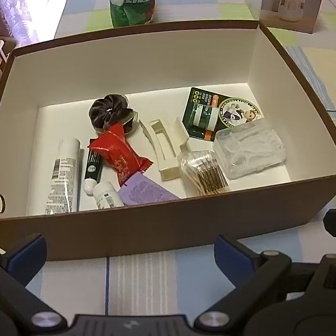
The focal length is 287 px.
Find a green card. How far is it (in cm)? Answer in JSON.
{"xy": [208, 112], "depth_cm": 35.4}
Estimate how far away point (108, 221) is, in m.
0.218
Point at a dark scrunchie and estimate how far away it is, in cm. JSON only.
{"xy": [108, 112], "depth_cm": 36.4}
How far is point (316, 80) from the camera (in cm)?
41.2
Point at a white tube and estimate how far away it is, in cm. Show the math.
Pixel: (64, 176)
Endpoints: (51, 175), (78, 178)
Apparent span = √((78 − 51)² + (178 − 175)²) = 27 px
Actual span ≈ 3.3 cm
Distance = focal length × actual span ÷ apparent span = 287 × 3.3 ÷ 27 = 35.1 cm
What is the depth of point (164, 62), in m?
0.379
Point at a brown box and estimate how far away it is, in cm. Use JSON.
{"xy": [175, 234], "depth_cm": 25.8}
